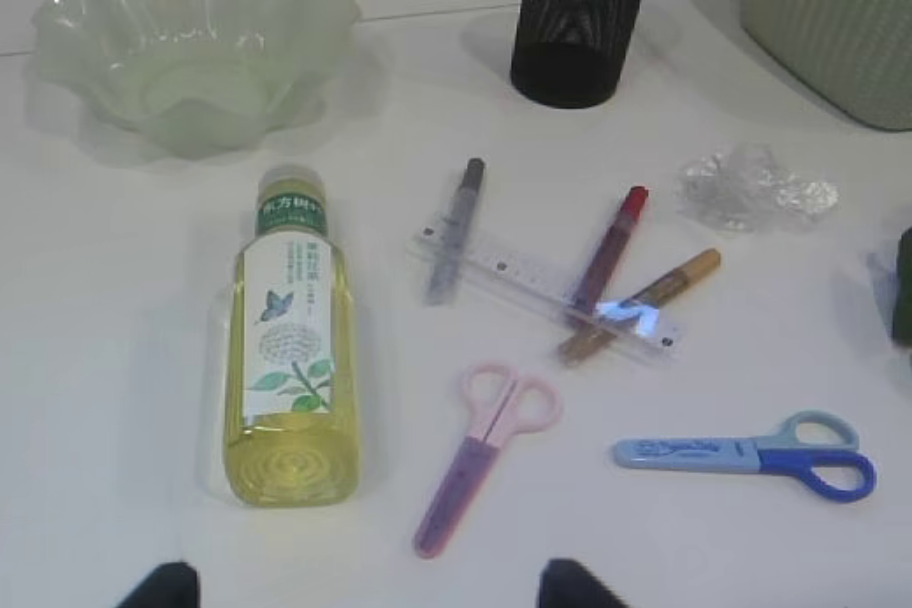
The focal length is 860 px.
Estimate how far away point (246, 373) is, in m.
0.385
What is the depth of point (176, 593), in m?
0.105
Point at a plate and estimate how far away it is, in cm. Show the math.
Pixel: (192, 69)
Edges: (44, 79), (329, 79)
Span in pixels = 329 - 44 = 285 px
True span ≈ 19.3 cm
Depth = focal length × true span / span in pixels = 860 × 19.3 / 285 = 58.2 cm
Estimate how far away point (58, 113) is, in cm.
61.4
